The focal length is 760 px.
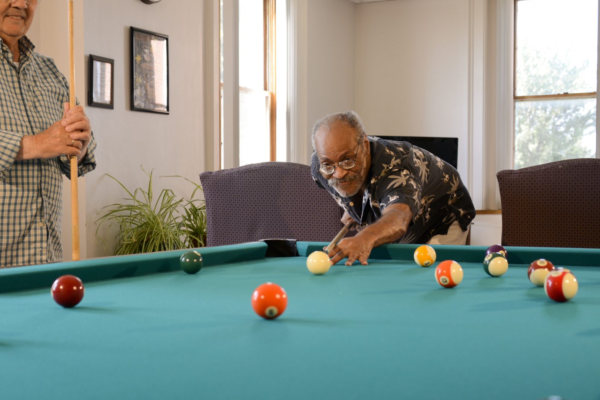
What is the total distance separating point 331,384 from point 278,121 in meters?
6.26

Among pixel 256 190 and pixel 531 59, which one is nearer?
pixel 256 190

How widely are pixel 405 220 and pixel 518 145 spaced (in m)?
5.38

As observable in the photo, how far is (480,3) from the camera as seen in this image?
7.54 metres

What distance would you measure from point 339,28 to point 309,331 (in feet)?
22.5

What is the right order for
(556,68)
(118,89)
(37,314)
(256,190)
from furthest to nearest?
(556,68)
(118,89)
(256,190)
(37,314)

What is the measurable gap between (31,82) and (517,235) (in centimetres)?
247

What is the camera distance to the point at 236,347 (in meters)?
1.15

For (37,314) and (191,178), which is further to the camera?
(191,178)

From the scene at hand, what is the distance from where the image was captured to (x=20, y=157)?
231cm

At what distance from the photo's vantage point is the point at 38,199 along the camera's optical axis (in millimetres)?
2466

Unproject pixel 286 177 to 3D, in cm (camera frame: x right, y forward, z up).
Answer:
(-7, 415, 12)

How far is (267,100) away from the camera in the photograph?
7110 millimetres

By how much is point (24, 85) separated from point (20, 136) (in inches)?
13.0

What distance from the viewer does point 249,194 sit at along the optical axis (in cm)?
425

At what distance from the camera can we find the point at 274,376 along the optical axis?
3.18ft

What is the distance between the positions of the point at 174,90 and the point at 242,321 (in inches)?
171

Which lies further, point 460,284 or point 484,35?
point 484,35

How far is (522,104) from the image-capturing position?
24.9 ft

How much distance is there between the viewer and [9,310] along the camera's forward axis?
1.48 m

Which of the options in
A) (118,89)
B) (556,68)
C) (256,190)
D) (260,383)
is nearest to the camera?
(260,383)

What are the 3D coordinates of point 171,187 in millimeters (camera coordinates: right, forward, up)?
(-936, 5487, 93)

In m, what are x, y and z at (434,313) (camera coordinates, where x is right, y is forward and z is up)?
(0.26, 1.47, -0.22)
